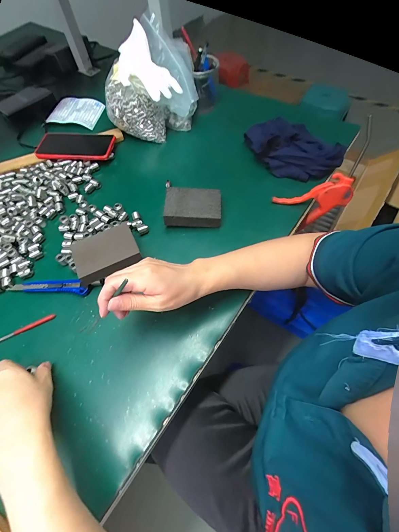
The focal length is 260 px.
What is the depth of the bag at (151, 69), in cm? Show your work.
Edges: (149, 12), (149, 142)
Actual size across the view: about 27.2 cm
Apparent size = 142 - 12 = 130 px
Depth = focal length * actual size / apparent size = 260 * 27.2 / 130 = 54.4 cm
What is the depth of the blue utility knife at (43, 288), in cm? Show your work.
Edges: (14, 285), (90, 289)
Actual size across the view: about 12.3 cm
Apparent size = sqrt((90 - 14)^2 + (289 - 285)^2) = 76 px
Depth = focal length * actual size / apparent size = 260 * 12.3 / 76 = 42.1 cm
